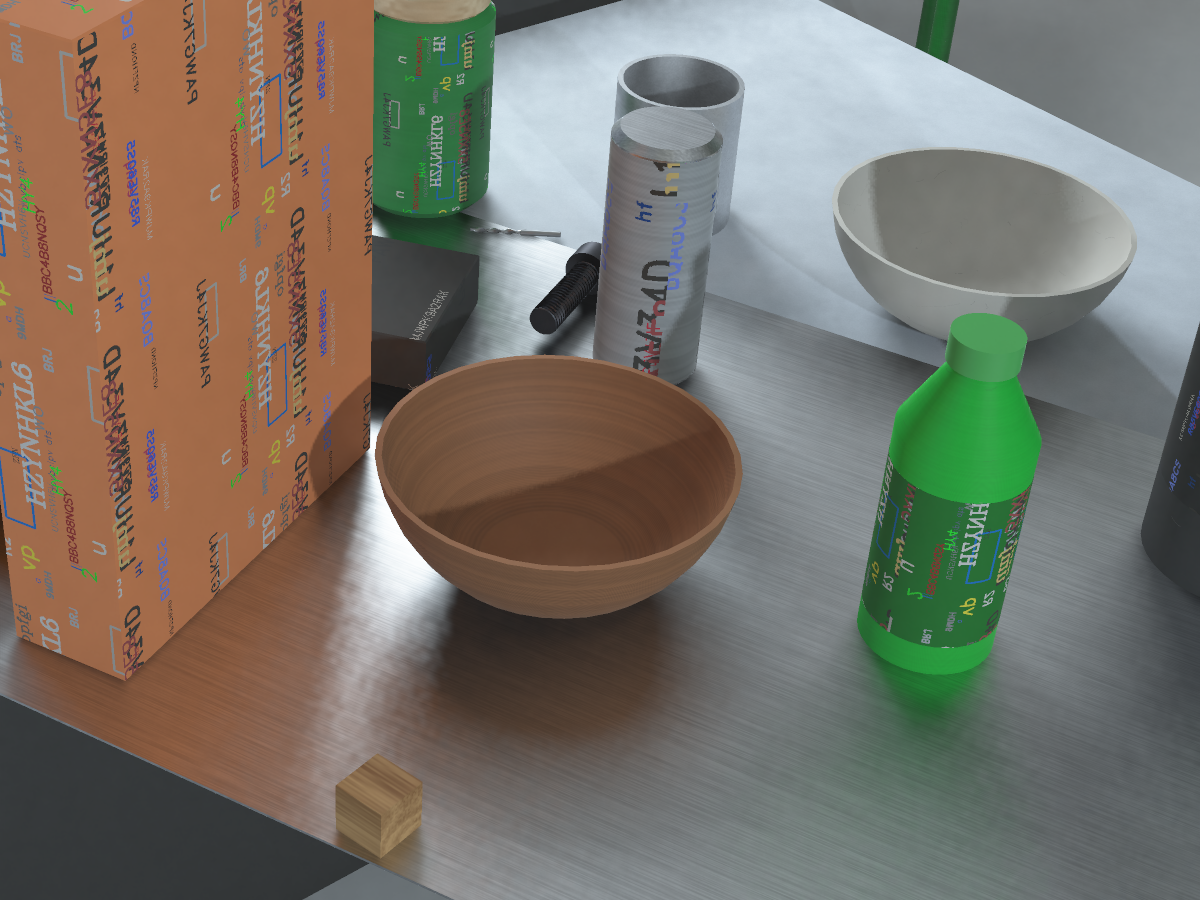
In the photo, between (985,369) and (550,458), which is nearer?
(985,369)

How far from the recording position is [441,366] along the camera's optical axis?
102.6 cm

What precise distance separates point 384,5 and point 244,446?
12.84 inches

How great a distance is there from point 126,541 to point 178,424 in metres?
0.050

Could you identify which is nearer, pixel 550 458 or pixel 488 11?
pixel 550 458

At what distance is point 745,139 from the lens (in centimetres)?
125.8

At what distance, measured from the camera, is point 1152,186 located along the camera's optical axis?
1247 millimetres

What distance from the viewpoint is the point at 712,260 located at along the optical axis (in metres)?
1.134

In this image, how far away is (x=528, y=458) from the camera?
0.937 m

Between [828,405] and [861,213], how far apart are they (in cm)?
14.9

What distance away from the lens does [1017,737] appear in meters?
0.834

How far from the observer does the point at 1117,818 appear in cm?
80.0

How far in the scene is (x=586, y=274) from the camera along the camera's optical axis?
42.25 inches

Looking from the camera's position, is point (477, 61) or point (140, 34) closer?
point (140, 34)

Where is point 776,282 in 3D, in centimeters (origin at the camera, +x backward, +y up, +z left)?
(-112.0, 9.2, -9.7)

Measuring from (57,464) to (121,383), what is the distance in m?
0.047

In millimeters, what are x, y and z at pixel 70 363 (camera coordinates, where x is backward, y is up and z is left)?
(-740, 31, 192)
